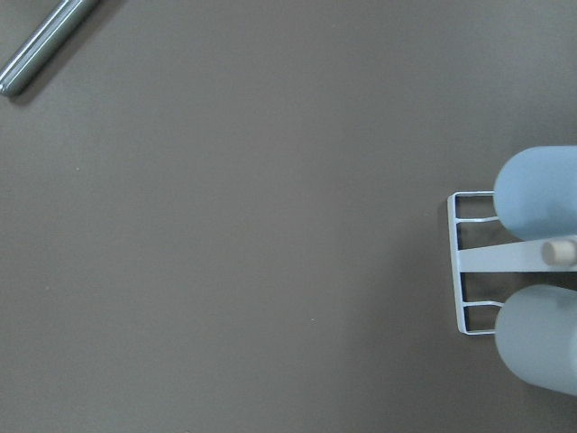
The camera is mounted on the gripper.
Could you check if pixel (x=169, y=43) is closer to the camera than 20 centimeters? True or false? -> false
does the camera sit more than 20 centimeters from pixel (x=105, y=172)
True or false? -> true
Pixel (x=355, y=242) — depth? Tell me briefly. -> Approximately 40.1 centimeters.
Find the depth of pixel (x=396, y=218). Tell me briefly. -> Roughly 40.4 centimeters.
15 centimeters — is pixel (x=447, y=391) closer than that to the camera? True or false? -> false
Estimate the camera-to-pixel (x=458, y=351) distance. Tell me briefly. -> Pixel (x=458, y=351) sits about 38.7 centimeters away.
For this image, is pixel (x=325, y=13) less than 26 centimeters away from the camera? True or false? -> false
